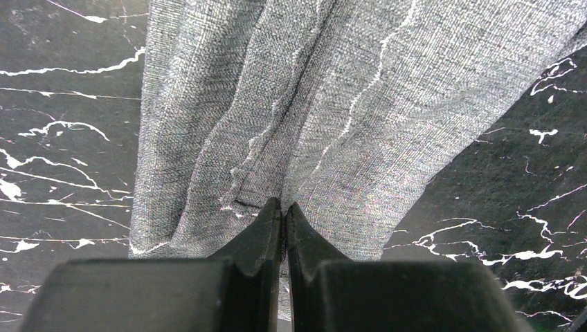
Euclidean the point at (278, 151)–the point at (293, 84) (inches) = 1.3
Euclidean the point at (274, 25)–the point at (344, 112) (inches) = 1.7
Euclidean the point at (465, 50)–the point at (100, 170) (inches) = 6.7
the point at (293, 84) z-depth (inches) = 4.9
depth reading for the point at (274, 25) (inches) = 4.4
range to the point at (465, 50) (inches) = 4.1
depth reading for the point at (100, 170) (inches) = 6.0
